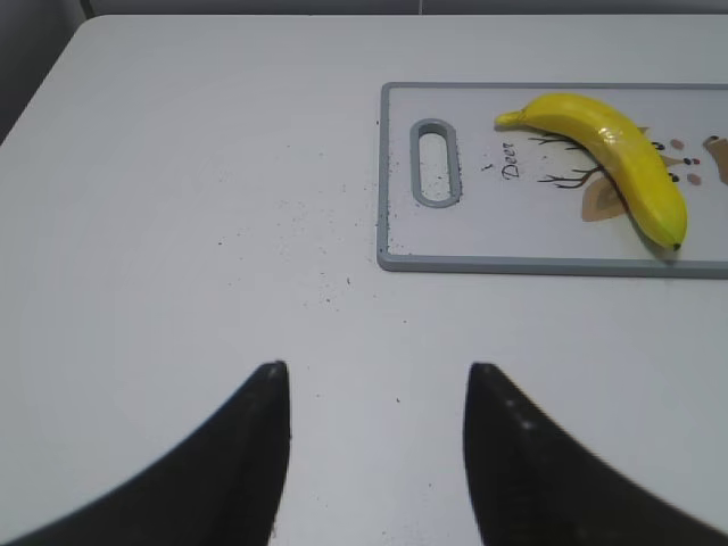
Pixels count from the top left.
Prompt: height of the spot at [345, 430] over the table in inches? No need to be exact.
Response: It's 0 inches up.

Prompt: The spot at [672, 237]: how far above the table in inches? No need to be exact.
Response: It's 1 inch up.

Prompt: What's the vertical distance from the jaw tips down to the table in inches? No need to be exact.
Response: I'd estimate 8 inches.

